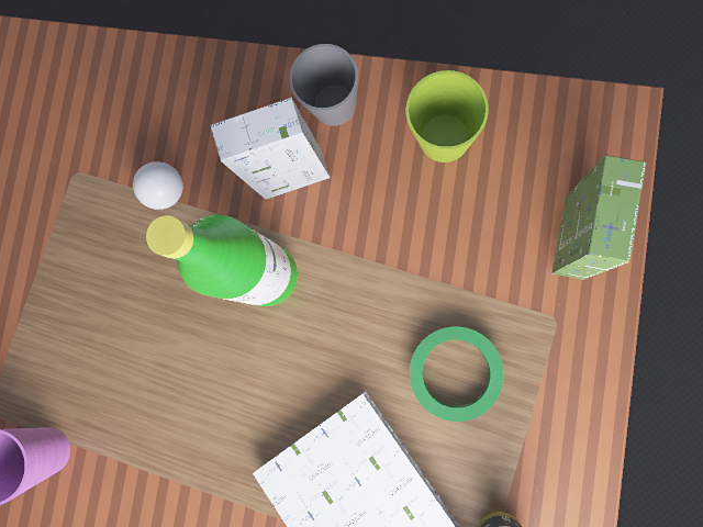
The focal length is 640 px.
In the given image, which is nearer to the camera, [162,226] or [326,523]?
[162,226]

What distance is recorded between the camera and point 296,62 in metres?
0.72

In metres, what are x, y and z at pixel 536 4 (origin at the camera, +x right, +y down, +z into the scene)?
(0.436, -0.609, 1.491)

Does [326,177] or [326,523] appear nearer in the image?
[326,523]

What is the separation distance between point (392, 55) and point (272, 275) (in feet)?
3.33

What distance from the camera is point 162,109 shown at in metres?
0.82

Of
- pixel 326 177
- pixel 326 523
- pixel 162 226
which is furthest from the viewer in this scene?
pixel 326 177

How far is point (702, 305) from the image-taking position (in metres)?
1.37

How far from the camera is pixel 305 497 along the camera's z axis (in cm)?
70.8

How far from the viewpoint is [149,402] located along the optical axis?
0.78 meters

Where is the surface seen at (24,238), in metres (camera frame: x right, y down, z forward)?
(-0.412, -0.031, 0.822)

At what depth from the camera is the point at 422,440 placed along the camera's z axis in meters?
0.73

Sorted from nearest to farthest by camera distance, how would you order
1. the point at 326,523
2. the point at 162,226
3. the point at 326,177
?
the point at 162,226
the point at 326,523
the point at 326,177

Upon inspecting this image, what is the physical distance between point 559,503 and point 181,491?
436 mm

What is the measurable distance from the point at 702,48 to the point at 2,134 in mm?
1422

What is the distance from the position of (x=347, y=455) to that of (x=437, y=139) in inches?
15.06

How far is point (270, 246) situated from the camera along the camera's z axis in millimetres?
663

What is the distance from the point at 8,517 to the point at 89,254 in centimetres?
32.9

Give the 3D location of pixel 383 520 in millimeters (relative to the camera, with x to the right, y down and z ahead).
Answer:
(35, 280, 695)

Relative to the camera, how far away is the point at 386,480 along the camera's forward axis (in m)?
0.70

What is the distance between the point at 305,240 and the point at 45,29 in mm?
450

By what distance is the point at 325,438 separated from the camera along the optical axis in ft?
2.34
